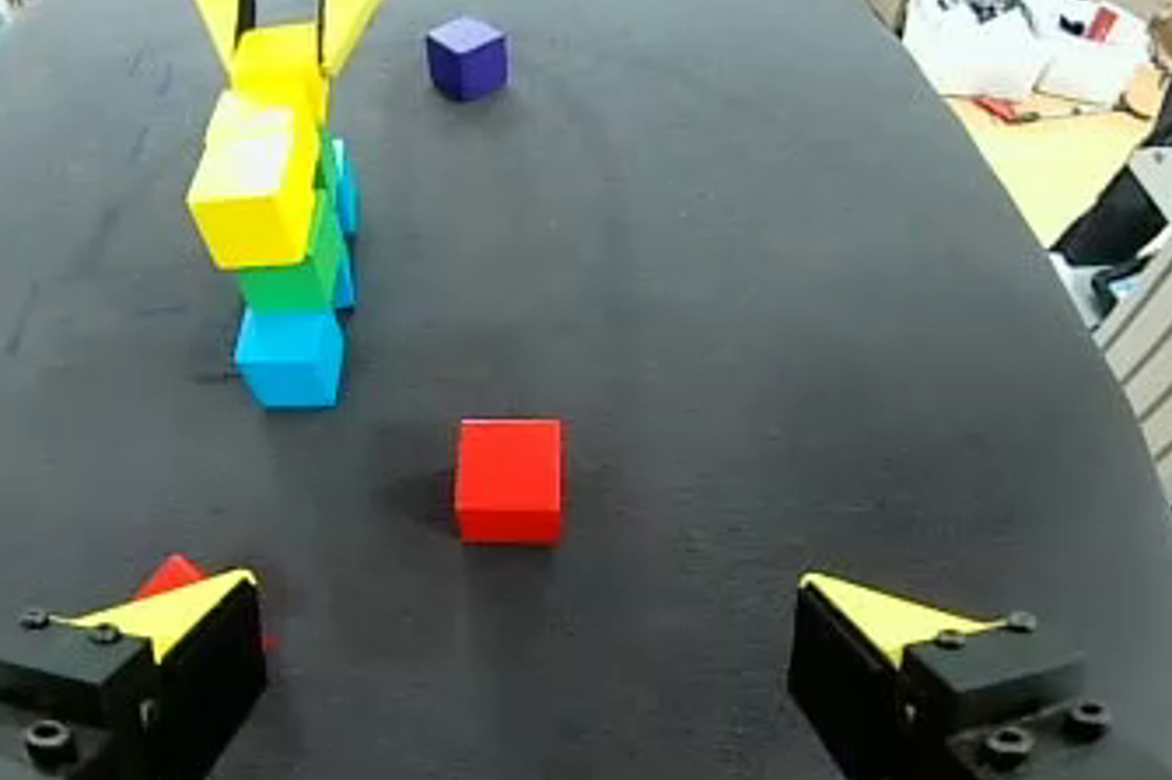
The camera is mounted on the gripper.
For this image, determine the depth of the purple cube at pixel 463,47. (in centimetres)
35.4
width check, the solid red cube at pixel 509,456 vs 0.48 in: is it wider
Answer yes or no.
Yes
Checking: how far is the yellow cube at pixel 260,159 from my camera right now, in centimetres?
21.4
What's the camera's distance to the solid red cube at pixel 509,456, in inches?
8.7
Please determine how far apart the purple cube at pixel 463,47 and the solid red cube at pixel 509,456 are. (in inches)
8.8
